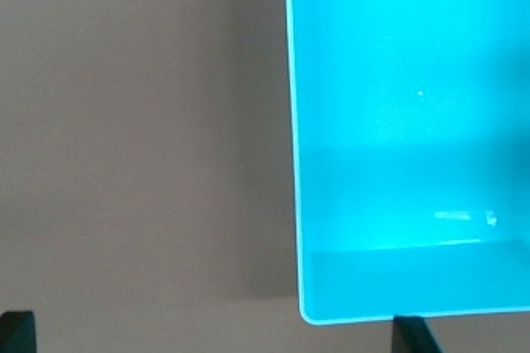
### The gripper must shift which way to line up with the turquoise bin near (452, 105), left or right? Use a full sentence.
The turquoise bin is positioned to the gripper's right.

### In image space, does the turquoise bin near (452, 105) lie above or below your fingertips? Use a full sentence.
In the image, the turquoise bin near (452, 105) is above the fingertips.

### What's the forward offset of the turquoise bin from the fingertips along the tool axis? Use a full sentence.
The approach-axis offset between the TCP and the turquoise bin is 33.6 cm.

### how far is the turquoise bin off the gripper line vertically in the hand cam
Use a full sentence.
The tool-frame vertical offset from the gripper line to the turquoise bin comes out to 2.2 cm up.

